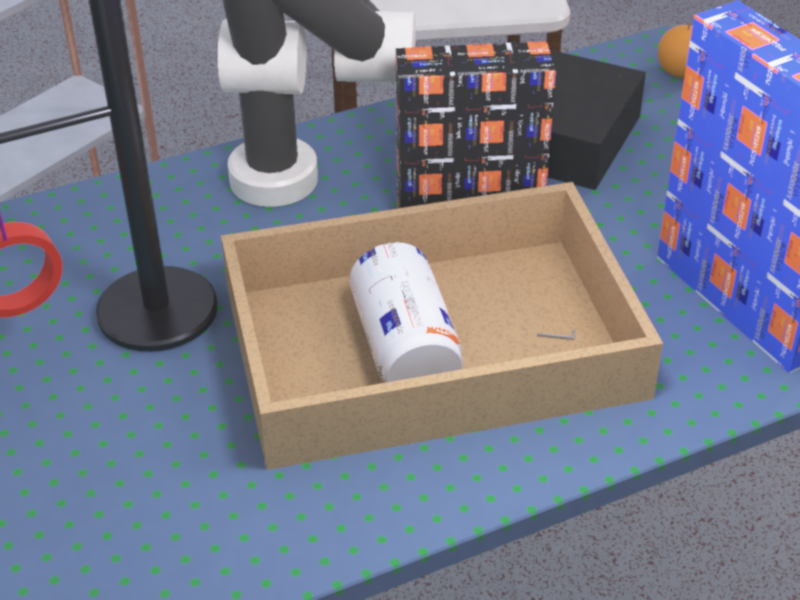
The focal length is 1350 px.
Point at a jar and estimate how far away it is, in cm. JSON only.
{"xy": [404, 314], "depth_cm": 127.6}
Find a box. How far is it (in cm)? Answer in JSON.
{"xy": [472, 120], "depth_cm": 140.1}
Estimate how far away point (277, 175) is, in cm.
152.9
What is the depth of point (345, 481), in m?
1.233
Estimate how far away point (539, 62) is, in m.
1.381
